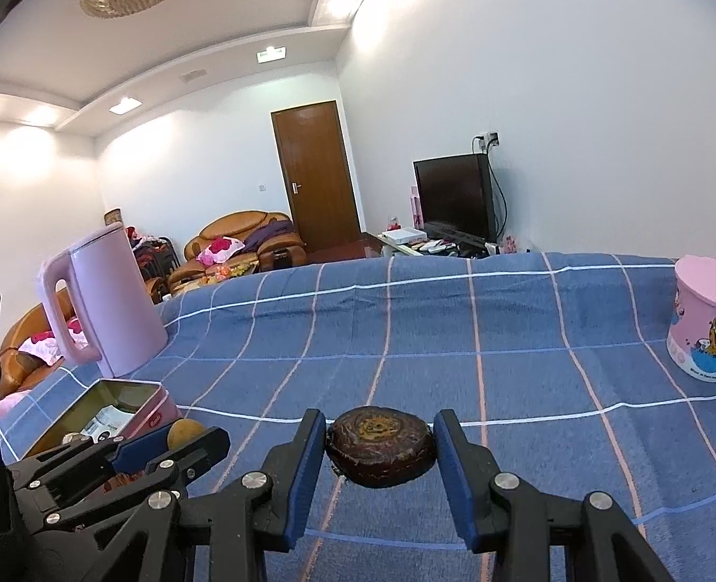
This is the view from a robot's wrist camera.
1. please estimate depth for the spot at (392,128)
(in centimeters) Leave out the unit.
262.5
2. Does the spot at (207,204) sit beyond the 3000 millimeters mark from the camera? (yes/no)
yes
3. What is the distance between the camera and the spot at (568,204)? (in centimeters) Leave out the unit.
106.9
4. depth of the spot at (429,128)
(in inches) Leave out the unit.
78.9
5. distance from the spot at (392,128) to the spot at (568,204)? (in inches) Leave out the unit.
77.5
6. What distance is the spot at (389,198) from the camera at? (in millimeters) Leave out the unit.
3215
